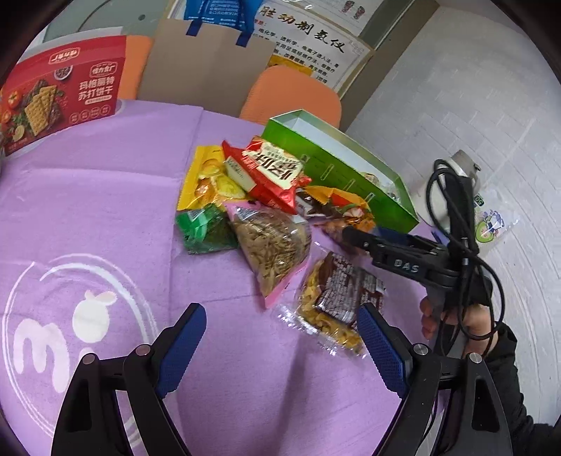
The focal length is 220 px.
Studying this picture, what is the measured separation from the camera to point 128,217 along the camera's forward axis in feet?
0.515

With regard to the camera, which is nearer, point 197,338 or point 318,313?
point 197,338

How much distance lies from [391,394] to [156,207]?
299 millimetres

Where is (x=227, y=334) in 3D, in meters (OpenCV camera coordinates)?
(-0.039, 0.063, 0.144)

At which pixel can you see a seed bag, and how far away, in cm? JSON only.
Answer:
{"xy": [274, 249], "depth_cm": 16.2}

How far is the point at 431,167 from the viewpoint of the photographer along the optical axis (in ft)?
2.041

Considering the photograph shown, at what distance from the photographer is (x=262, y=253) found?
16.4 cm

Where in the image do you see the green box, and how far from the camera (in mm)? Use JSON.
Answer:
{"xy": [336, 169], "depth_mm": 286}

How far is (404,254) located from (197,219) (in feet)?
0.568

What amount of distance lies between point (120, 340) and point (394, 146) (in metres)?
1.030

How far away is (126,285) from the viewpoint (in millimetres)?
126

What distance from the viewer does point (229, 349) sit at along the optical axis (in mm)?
137

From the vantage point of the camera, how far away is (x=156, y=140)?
0.237 metres

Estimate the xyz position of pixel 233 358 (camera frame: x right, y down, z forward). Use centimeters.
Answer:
(-3.4, 7.8, 13.4)

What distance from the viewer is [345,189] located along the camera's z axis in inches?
11.90

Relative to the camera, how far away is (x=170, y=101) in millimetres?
559

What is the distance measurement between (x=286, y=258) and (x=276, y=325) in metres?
0.055

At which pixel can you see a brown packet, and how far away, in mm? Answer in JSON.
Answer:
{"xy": [336, 294], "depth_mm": 171}

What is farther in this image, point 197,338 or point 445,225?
point 445,225
